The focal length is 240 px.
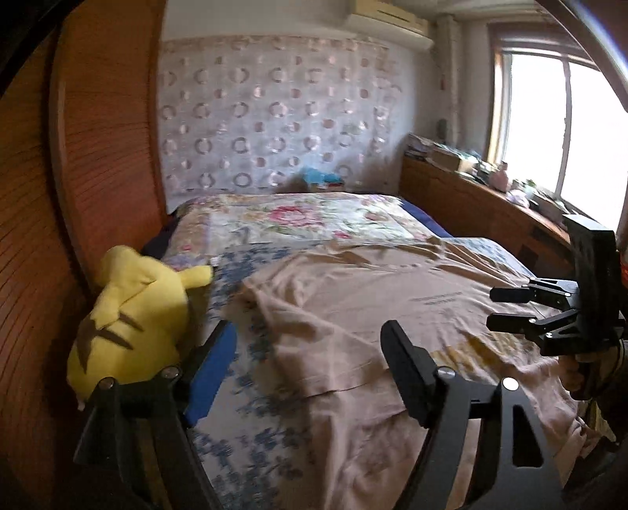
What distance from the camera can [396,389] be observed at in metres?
0.201

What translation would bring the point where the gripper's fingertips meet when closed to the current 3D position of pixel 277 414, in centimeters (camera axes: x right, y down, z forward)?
(-2.6, 9.6, 5.0)

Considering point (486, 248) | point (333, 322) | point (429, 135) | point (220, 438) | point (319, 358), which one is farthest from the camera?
point (429, 135)

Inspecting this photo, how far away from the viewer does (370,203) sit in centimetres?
143.6

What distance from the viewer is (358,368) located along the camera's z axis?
22.3 cm

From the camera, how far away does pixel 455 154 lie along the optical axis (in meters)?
1.503

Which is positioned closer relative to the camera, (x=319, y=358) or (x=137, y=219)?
(x=319, y=358)

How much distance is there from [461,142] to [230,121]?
2.062 metres

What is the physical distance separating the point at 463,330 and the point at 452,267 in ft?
0.508

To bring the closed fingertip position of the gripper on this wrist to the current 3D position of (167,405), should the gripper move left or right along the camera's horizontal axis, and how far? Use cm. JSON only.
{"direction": "left", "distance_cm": 4.1}

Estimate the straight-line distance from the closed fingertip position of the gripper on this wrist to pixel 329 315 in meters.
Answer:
0.160

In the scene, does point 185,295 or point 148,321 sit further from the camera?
point 185,295

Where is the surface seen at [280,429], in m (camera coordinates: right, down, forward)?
(-0.023, 0.138, 0.169)

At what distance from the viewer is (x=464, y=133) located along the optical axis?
5.442 ft

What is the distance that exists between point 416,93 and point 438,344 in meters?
2.484

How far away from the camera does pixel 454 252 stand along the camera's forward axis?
0.425m

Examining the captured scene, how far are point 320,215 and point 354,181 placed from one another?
1.121m

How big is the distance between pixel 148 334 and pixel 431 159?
2221mm

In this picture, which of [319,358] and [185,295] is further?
[185,295]

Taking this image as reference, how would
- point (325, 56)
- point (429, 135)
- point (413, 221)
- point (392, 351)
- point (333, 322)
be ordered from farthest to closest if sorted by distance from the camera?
point (429, 135), point (325, 56), point (413, 221), point (333, 322), point (392, 351)

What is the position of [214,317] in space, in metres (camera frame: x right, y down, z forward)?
(-0.111, 0.063, 0.271)

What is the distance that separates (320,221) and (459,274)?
0.845 metres

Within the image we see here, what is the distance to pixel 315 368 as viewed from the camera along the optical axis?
22.2cm

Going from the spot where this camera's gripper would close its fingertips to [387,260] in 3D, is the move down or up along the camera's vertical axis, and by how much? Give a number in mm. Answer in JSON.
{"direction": "up", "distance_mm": 41}

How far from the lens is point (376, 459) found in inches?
5.60

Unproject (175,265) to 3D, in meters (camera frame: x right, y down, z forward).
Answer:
(-0.409, 0.003, 0.675)

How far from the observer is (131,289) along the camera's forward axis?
0.379 metres
